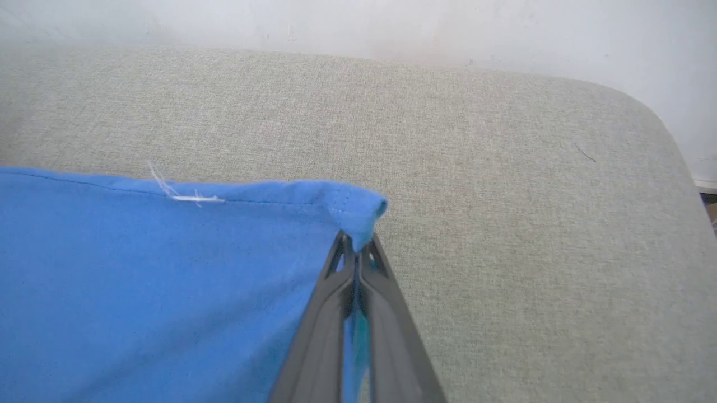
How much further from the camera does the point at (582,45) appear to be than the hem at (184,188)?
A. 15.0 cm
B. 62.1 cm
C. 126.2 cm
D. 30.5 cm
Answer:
A. 15.0 cm
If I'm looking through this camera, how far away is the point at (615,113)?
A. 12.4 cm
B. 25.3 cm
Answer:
B. 25.3 cm
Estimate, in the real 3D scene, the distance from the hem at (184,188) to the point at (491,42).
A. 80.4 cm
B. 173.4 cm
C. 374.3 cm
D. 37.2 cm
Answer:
D. 37.2 cm
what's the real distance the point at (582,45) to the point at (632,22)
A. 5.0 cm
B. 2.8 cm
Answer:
A. 5.0 cm
